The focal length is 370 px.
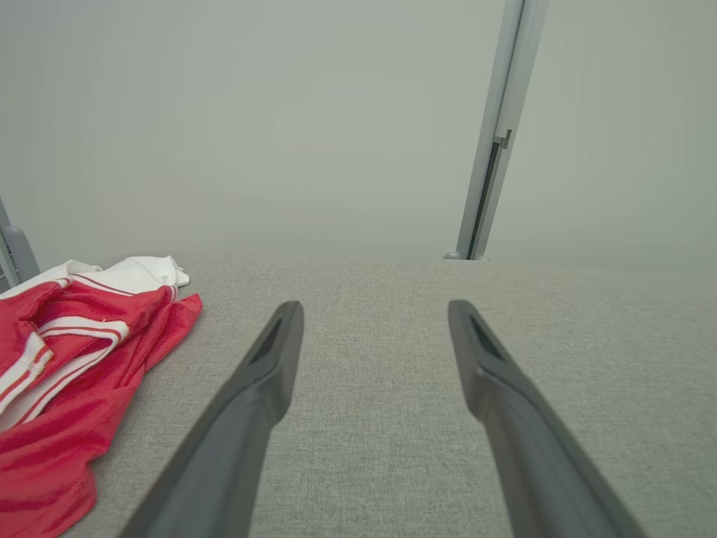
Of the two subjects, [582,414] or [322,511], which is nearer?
[322,511]

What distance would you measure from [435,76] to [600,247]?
51.4cm

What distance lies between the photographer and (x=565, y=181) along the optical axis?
71.8 cm

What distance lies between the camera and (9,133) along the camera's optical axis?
72.2cm

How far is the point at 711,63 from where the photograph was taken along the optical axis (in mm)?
603

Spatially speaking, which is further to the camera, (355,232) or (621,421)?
(355,232)

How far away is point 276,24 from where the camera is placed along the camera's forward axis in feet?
2.08

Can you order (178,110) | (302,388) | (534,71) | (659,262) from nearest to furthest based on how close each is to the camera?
1. (302,388)
2. (534,71)
3. (178,110)
4. (659,262)

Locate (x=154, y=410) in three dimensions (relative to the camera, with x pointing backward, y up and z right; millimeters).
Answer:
(-243, -93, -134)

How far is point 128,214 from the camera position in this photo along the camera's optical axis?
0.80m

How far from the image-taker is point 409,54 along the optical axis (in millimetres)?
646

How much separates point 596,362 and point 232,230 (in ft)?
2.35

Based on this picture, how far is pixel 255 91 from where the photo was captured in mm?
683

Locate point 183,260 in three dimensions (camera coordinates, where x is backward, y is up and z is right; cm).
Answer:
(-45.7, 1.0, -21.0)

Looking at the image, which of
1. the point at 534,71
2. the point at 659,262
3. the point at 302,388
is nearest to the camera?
the point at 302,388

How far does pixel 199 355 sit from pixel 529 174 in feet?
2.23

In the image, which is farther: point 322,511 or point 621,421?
point 621,421

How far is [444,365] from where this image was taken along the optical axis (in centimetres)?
28.5

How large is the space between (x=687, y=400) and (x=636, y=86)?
0.63m

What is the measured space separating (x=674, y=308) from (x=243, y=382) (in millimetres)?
493

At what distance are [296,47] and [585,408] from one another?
682 millimetres

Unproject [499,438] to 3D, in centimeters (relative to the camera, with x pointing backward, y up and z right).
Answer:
(-6.8, -3.3, 2.7)

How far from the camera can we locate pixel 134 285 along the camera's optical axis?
0.33 meters
